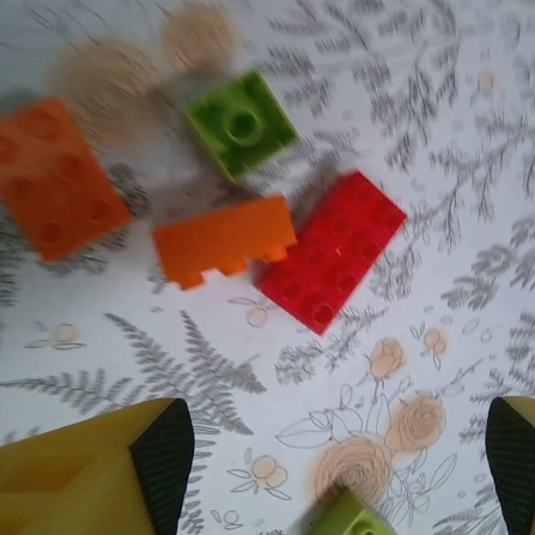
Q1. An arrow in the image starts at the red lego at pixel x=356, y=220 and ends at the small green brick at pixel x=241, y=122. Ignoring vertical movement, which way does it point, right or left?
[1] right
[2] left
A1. [2] left

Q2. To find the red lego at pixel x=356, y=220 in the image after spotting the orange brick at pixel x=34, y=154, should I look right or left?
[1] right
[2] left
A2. [1] right

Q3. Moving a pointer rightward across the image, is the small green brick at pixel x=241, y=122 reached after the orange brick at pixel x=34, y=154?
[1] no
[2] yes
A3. [2] yes

